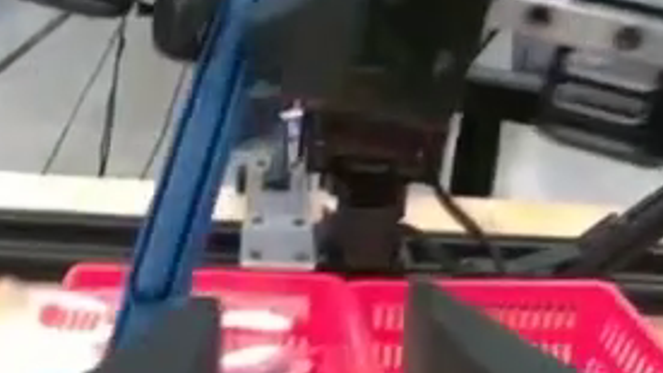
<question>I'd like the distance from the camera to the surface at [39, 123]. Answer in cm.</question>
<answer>317.9 cm</answer>
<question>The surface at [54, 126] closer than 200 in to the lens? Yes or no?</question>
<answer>Yes</answer>
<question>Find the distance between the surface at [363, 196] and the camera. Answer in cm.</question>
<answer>52.9 cm</answer>
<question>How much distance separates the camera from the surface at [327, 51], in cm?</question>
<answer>14.7 cm</answer>
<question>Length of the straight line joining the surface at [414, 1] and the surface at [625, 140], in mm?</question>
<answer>71 mm</answer>
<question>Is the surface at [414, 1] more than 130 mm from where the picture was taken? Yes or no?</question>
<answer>Yes</answer>
